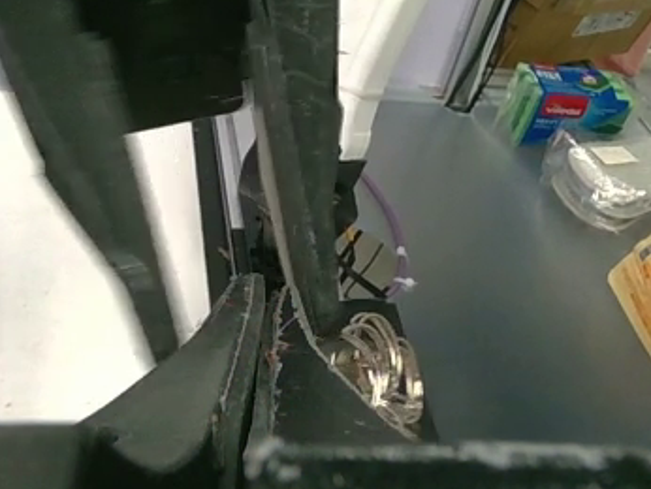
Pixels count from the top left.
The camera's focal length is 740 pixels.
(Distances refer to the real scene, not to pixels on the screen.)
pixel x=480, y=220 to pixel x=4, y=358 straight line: 46.0 centimeters
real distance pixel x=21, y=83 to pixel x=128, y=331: 44.8 centimeters
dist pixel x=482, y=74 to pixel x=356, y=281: 34.2 centimeters
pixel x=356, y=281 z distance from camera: 65.8 centimeters
